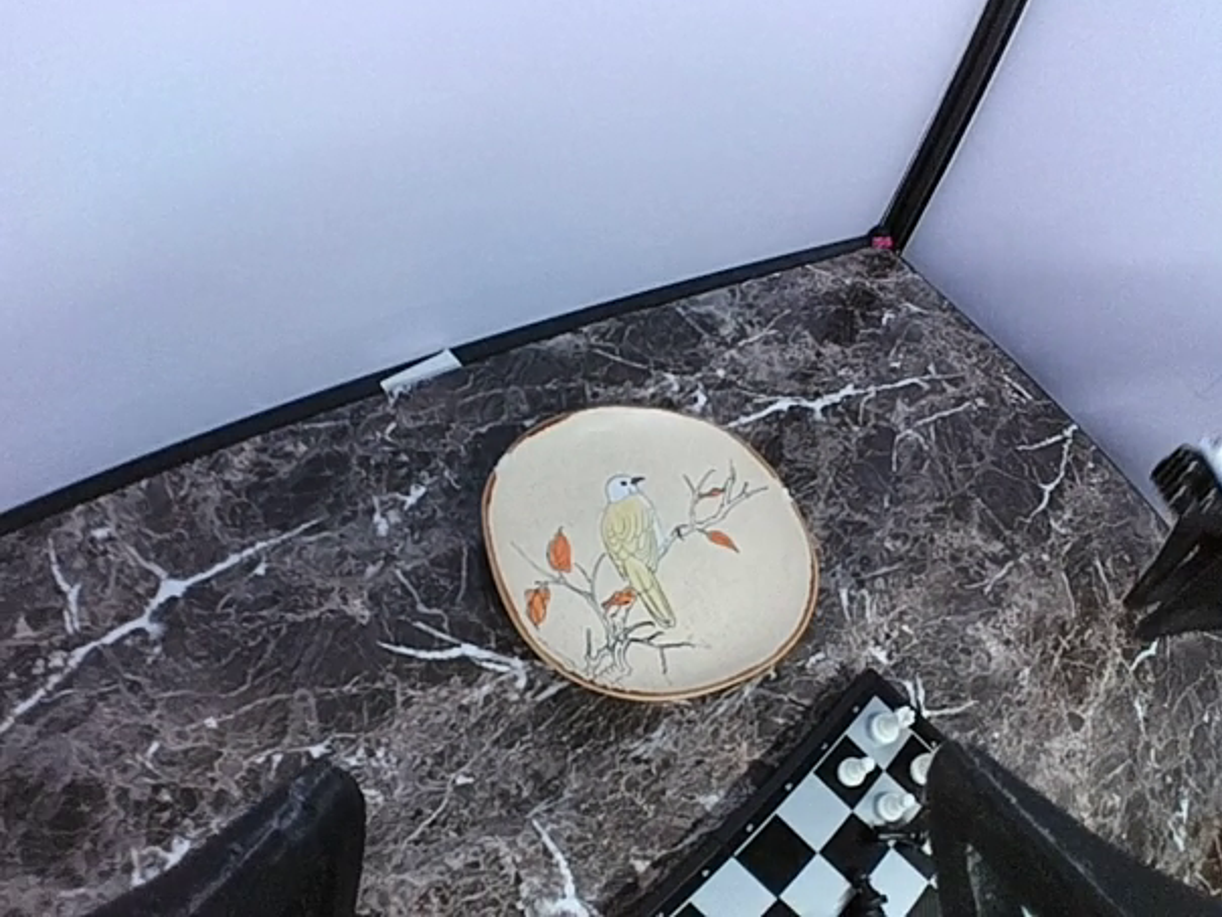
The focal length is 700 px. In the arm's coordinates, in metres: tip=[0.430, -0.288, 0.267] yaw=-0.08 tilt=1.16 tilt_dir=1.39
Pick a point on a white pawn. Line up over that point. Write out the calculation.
White pawn: at (887, 725)
Where the gripper would land: (526, 897)
Offset right in the image ≈ 0.192 m
Offset up in the image ≈ 0.090 m
Image right, in the arm's axes = (cos(yaw), sin(yaw)) = (cos(-0.08), sin(-0.08)) = (0.997, -0.080)
Image up, in the arm's axes = (-sin(yaw), cos(yaw)) = (0.080, 0.997)
Move = offset right * image right + offset up * image up = 0.192 * (0.997, -0.080) + 0.090 * (0.080, 0.997) = (0.199, 0.074) m
Goal = tip + move = (0.430, -0.288) + (0.199, 0.074) = (0.629, -0.214) m
Distance to move = sqrt(0.199^2 + 0.074^2) = 0.212 m
Lined up already (within 0.02 m)? 0.212 >= 0.02, so no
